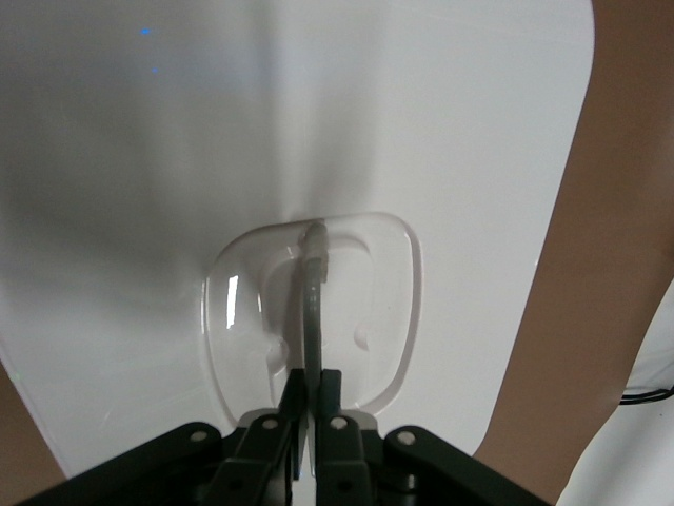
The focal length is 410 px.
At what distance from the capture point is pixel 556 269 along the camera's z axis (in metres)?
0.368

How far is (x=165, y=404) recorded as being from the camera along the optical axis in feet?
0.682

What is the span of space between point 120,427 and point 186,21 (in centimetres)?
18.6

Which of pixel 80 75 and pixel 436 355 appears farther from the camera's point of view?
pixel 436 355

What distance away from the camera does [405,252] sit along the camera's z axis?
251mm

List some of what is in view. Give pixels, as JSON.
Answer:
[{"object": "clear handle", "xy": [313, 306]}]

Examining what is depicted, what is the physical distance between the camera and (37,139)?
14.2cm

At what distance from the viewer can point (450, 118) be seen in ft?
0.717

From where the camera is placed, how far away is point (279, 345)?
21.4 centimetres

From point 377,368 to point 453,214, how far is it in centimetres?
11.3

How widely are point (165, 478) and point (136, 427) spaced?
4.96 inches

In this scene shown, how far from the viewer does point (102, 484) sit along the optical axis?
0.302 feet

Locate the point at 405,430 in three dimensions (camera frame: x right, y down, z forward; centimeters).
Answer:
(1.8, 4.8, 11.3)

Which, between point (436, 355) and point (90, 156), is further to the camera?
point (436, 355)

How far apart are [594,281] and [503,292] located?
155mm

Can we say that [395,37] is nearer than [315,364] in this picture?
No

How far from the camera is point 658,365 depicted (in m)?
0.540

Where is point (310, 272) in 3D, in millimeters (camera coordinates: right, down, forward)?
(-14, 7, 185)
